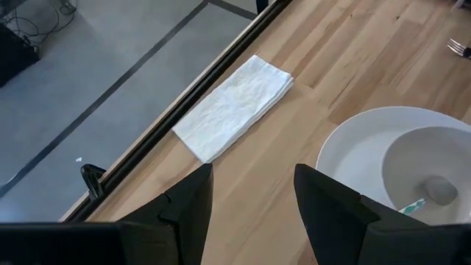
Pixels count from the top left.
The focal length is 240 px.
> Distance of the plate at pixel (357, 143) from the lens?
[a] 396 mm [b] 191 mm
a
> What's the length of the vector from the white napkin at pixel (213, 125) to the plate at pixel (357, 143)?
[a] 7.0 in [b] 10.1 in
b
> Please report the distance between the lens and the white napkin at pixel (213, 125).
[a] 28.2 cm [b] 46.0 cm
b
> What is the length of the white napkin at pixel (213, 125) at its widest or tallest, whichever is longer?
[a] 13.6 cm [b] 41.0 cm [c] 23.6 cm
c
